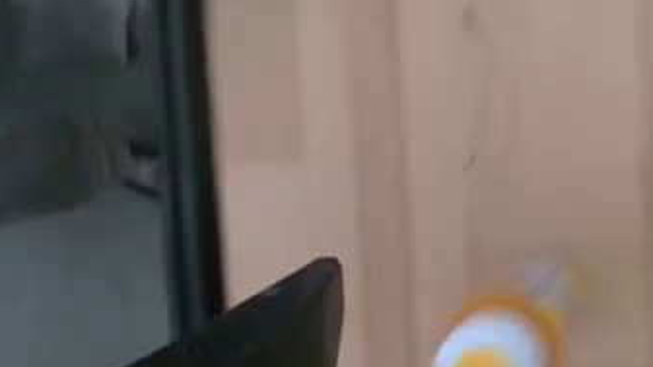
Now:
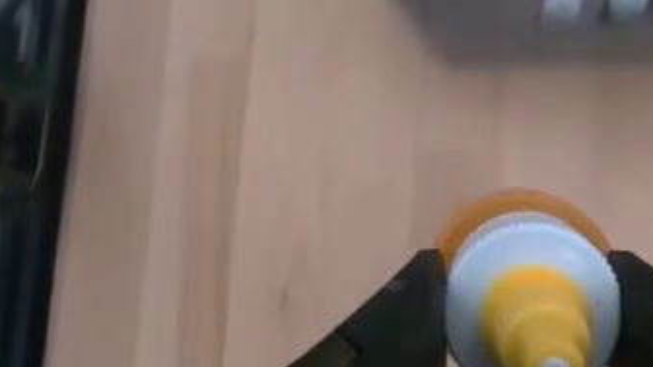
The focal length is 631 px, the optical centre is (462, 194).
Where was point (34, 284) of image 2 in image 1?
[185, 51]
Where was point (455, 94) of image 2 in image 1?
out of view
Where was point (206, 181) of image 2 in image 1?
out of view
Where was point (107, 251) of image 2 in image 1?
[253, 0]
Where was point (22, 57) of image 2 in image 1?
out of view
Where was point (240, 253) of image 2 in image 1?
out of view
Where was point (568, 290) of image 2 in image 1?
moved
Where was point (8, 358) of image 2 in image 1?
[176, 138]
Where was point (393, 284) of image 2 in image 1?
on the gripper
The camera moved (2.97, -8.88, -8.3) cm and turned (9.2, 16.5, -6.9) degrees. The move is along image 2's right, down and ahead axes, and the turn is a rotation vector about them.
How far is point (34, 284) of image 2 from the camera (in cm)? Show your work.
In image 1: (185, 51)
Lens distortion: small
With the camera's turn undone = (185, 51) rotated by (-9.2, -16.5, 6.9) degrees = (-39, 89)
Shift in y = 89 - 284 = -195 px
Pixels from centre = 89 - 194 = -105 px
Depth = (focal length * move down - pixels from centre * move ahead) / shift = (631 * (-8.88) - (-105) * (-8.3)) / (-195) = (-5603.28 - 871.5) / (-195) = -6474.78 / (-195) = 33.2 cm
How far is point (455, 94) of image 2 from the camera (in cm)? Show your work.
In image 1: out of view, so can't triangulate
Estimated depth: about 34.3 cm
